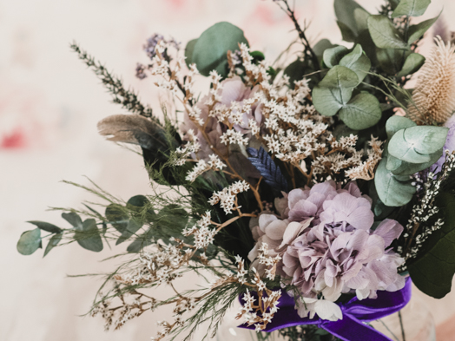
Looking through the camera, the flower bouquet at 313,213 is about 83.6 centimeters away.
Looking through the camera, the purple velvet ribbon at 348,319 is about 91.6 centimeters away.
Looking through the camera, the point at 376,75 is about 86.4 centimeters away.
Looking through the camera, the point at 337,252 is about 82.6 centimeters away.
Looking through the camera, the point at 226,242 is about 89.4 centimeters away.
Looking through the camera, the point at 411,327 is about 99.7 centimeters away.
